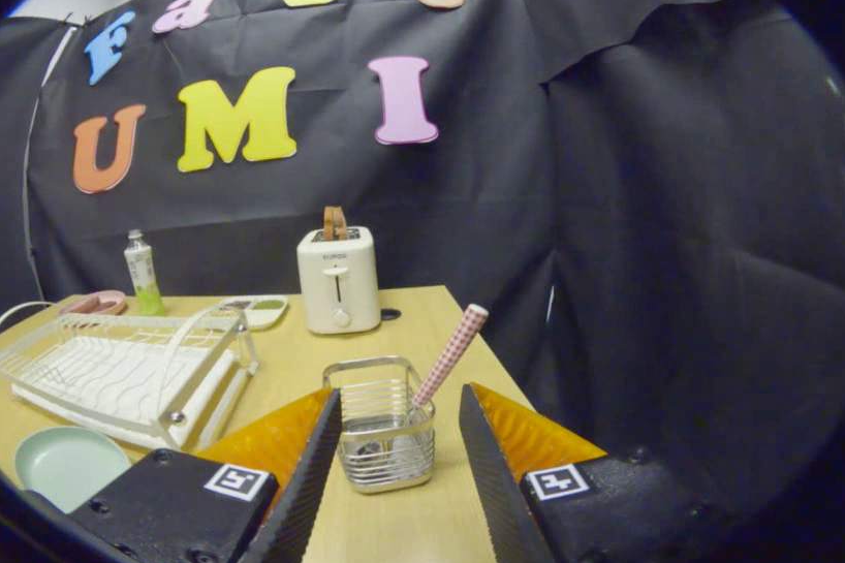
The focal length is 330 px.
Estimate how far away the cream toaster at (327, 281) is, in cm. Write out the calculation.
Actual span: about 12.1 cm
Opposite edges: (300, 284), (376, 277)
Apparent span = sqrt((376 - 300)^2 + (284 - 277)^2) = 76 px
Distance from the camera = focal length * actual span / apparent span = 330 * 12.1 / 76 = 52.5 cm
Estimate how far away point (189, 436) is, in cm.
22.5
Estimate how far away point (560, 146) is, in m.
0.774
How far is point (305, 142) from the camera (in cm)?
76.1
